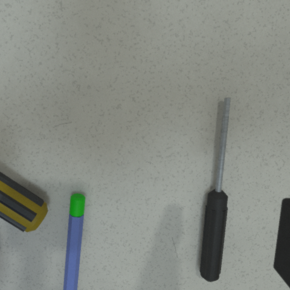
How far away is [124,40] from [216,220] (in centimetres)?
11.3

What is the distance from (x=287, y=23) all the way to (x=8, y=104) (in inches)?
6.11

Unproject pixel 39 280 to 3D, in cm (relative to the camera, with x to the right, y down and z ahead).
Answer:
(-6.7, 8.6, 18.6)

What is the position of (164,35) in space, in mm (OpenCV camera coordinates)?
(10, -58, 162)

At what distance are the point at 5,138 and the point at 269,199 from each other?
0.160 m

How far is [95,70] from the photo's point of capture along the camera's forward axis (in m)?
0.160

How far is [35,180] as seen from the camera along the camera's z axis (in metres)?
0.170

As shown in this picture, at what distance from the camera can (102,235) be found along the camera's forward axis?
185 millimetres

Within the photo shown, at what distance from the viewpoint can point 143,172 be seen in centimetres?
17.9

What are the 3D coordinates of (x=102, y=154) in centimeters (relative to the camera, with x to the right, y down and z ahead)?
(-2.5, 0.5, 17.2)

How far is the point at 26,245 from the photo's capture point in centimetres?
17.9

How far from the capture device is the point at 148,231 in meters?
0.189

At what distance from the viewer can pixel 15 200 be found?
0.502 feet

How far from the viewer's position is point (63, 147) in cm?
16.8

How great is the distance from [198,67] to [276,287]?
0.155 m

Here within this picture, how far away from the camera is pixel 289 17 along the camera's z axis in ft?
0.555
